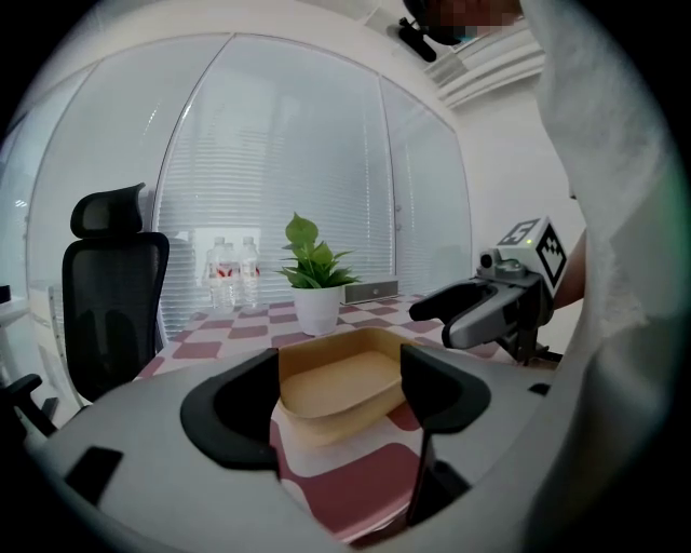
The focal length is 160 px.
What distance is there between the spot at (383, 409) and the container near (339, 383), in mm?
approx. 67 mm
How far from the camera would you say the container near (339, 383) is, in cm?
approx. 17.5 cm
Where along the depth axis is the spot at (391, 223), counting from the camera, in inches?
approx. 33.3 in
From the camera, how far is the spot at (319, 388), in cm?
approx. 16.7 cm
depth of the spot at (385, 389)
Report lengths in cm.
approx. 11.9 cm
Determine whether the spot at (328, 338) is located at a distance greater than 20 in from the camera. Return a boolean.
false
